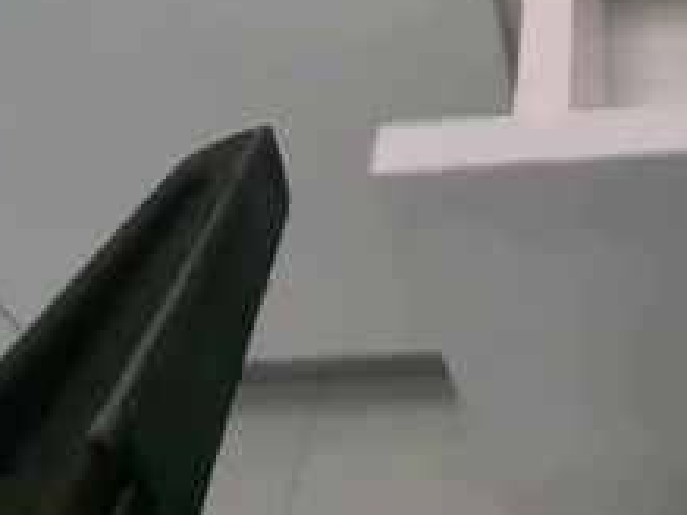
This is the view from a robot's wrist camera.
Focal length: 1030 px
From where the picture was taken, point (396, 312) is about 69 cm away.
From where the picture was taken, point (616, 146) is about 22 cm away.
From where the picture was taken, point (644, 133) is about 22 cm away.
From where the picture was taken, point (76, 186) is about 62 cm away.
From where the picture was taken, point (277, 39) is about 51 cm away.
From where the picture was taken, point (20, 102) is about 57 cm away.
